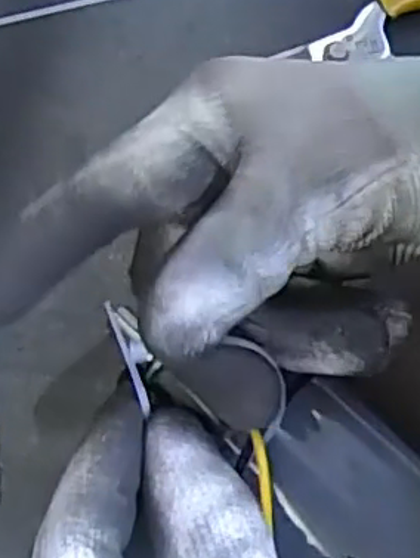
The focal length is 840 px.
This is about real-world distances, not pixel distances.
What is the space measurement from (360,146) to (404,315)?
0.166ft

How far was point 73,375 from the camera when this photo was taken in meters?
0.334

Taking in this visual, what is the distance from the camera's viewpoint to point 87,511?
205 mm

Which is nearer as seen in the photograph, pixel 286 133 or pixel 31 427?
pixel 286 133

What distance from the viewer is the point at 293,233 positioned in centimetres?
21.4

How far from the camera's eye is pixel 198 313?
0.707ft

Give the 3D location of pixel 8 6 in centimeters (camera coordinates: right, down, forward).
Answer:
(-9.3, -12.5, 37.5)

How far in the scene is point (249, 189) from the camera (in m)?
0.216

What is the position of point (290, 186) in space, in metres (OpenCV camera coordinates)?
(0.020, -0.023, 0.211)

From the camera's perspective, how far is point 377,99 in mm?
220

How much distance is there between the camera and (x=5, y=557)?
12.50 inches

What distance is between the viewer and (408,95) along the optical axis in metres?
0.221

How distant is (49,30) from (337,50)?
12.8cm

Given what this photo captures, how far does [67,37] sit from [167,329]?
19.8 cm

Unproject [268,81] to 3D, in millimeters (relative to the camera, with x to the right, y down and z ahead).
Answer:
(16, -54, 224)

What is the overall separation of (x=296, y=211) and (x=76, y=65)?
185 millimetres

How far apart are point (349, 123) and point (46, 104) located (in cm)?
18.1

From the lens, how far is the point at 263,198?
0.214 meters
